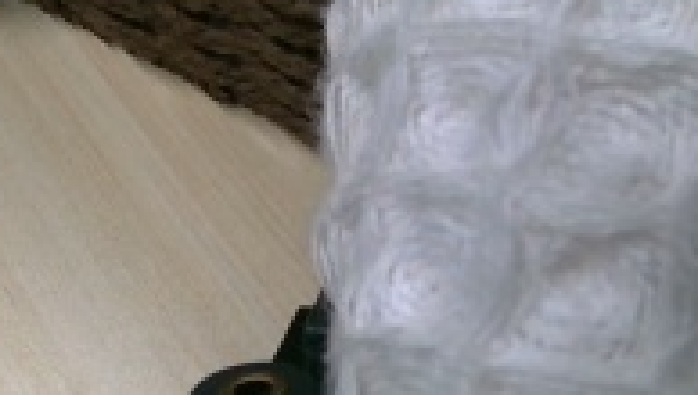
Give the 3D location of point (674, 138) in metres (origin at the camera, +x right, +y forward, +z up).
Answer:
(0.026, 0.060, 0.005)

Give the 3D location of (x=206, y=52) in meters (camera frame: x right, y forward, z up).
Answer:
(-0.030, 0.180, 0.032)

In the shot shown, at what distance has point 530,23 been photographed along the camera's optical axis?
2.54 inches

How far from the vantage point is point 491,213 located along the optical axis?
63mm

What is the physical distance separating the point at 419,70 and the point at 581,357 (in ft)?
0.091

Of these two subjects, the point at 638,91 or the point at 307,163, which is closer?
the point at 638,91

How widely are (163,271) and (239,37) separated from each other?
0.055 meters

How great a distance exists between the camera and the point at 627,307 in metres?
0.059

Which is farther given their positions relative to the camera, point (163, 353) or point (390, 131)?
point (163, 353)

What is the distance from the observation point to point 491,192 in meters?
0.064

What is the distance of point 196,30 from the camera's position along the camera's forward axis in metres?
0.174

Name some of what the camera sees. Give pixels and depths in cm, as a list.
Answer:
- cloth [599,134]: 6.2 cm

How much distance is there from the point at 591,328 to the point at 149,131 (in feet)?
0.521

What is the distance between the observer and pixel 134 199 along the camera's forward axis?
19.2cm

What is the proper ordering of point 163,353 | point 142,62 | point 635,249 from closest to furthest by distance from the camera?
point 635,249 → point 163,353 → point 142,62

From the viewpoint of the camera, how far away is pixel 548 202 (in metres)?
0.062

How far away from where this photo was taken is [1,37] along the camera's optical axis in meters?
0.221

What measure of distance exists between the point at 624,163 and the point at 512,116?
0.010 metres
